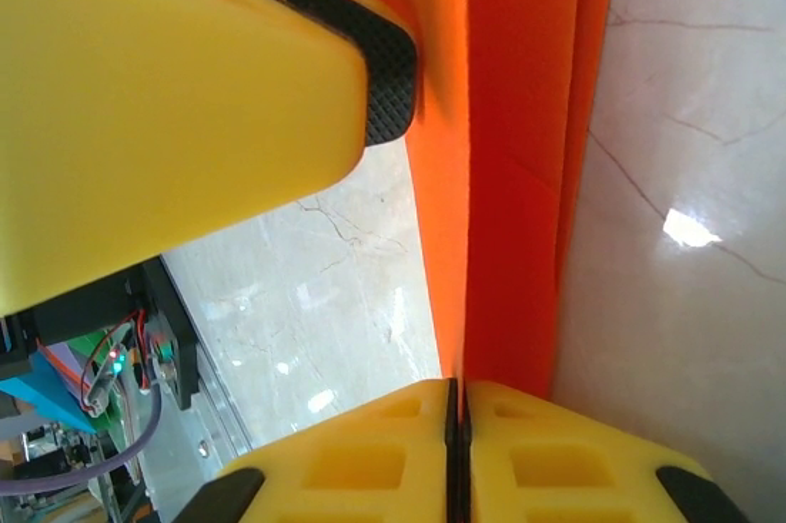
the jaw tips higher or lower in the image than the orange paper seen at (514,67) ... Lower.
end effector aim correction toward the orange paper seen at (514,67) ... Right: 1 cm, up: 6 cm.
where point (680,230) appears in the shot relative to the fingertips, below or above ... Above.
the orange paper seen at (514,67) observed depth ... 7 cm.
